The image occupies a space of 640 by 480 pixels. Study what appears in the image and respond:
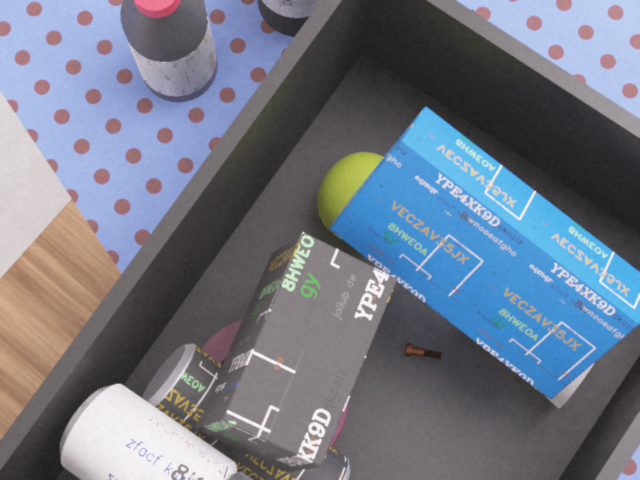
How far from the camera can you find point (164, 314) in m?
0.987

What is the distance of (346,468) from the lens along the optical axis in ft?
3.073

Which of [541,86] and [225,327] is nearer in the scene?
[541,86]

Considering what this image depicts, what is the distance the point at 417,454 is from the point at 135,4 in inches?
13.92

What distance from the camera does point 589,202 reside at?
103.4cm

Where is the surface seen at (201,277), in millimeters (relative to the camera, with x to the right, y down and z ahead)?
(-83, 26, 1025)

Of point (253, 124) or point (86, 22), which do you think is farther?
point (86, 22)

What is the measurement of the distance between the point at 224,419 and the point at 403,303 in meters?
0.222

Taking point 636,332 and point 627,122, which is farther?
point 636,332

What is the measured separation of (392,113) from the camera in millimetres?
1048

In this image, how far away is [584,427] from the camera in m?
1.002

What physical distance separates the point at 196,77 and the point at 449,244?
240mm

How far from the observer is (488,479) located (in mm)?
995

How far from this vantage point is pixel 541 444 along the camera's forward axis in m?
1.000

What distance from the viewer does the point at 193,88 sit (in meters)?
1.031

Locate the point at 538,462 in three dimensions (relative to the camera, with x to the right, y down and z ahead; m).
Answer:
(0.148, 0.151, 0.998)

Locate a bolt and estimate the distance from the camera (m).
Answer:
(421,352), 1.006 m

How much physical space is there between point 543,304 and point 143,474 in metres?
0.256
